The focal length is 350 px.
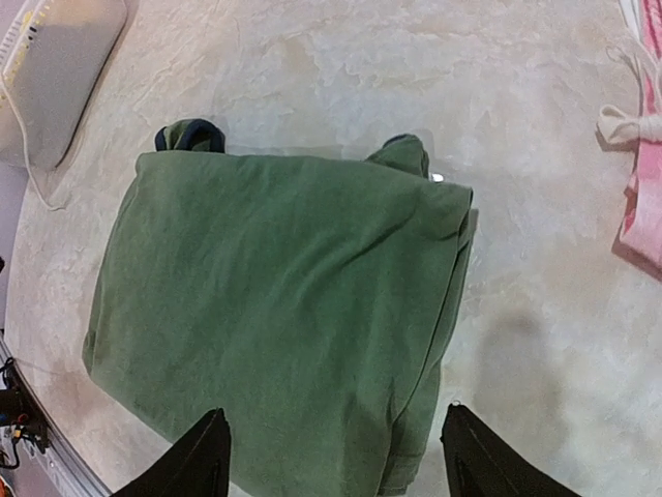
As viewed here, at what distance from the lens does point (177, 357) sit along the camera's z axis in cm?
22.9

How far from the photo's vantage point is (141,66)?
1.164ft

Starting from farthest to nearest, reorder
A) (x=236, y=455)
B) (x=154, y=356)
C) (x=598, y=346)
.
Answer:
1. (x=154, y=356)
2. (x=236, y=455)
3. (x=598, y=346)

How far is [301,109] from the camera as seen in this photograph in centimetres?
24.6

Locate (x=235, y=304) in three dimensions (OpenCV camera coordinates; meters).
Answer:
(-0.063, 0.037, 0.220)

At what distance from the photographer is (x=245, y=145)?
0.859ft

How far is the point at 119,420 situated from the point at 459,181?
0.38 metres

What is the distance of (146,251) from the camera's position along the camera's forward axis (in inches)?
9.86

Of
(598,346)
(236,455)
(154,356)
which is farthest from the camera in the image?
(154,356)

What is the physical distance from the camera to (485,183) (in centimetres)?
19.0

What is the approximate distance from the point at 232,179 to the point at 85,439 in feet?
1.25

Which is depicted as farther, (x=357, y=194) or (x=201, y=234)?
(x=201, y=234)

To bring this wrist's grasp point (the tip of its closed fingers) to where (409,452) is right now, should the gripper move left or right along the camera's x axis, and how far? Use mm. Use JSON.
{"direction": "right", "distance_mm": 42}

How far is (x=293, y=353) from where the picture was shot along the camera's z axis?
0.19 metres

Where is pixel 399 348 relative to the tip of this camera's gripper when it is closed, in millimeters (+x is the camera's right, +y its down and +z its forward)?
(32, -3, 75)

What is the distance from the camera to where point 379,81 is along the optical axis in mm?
225

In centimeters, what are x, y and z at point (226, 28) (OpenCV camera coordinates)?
(-10.8, -22.1, 29.9)

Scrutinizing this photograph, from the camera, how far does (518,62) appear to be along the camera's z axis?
0.616ft

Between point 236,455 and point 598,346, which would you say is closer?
point 598,346

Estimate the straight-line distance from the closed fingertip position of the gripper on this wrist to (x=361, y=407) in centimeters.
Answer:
8.1

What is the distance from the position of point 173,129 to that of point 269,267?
0.16 metres

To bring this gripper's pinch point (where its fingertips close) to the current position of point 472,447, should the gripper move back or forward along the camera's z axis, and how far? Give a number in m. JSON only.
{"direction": "back", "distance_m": 0.022}

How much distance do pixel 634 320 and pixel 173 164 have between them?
33.3cm

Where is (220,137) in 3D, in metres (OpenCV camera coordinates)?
(-0.091, -0.089, 0.267)

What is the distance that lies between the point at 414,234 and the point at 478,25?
0.16 meters

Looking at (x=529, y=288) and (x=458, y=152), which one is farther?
(x=458, y=152)

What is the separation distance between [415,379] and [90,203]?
398mm
